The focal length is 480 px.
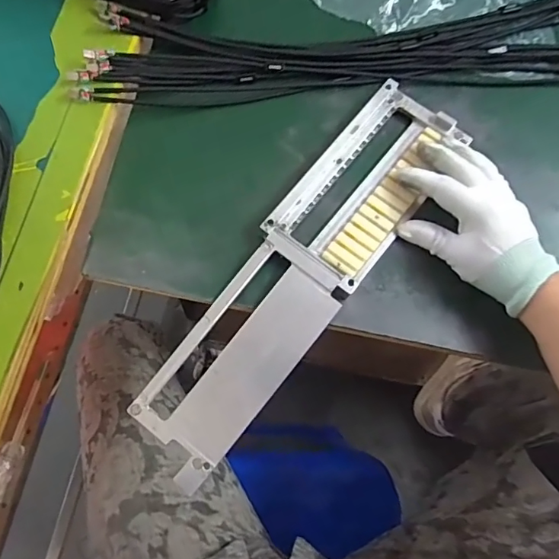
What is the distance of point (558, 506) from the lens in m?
0.42

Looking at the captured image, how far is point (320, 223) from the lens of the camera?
451mm

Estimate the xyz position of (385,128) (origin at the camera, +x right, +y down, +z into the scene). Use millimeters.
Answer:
(99, -146, 491)

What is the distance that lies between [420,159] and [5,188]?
380 millimetres

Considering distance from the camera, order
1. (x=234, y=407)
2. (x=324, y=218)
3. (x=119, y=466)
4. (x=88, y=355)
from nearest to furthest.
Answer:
1. (x=234, y=407)
2. (x=324, y=218)
3. (x=119, y=466)
4. (x=88, y=355)

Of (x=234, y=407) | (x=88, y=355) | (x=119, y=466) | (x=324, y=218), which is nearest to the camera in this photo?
(x=234, y=407)

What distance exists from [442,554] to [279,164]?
0.39m

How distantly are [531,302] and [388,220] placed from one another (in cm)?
13.2

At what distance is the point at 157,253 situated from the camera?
426mm

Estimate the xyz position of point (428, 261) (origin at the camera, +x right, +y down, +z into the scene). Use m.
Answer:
(0.128, -0.015, 0.448)

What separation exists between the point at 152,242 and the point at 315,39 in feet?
0.98

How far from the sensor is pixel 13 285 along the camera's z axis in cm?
39.1

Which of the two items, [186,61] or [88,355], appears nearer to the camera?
[186,61]

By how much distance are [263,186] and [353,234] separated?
0.10 meters

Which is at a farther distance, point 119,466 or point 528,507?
point 119,466

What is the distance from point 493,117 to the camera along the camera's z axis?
1.667 feet

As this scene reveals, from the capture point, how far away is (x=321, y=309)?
0.42 meters

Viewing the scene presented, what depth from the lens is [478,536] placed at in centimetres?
44.9

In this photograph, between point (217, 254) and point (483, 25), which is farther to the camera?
point (483, 25)

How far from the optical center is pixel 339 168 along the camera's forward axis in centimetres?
46.5

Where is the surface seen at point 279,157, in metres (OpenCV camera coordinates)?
(-0.003, -0.117, 0.474)

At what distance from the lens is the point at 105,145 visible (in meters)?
0.45

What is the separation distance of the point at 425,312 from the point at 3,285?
366 mm
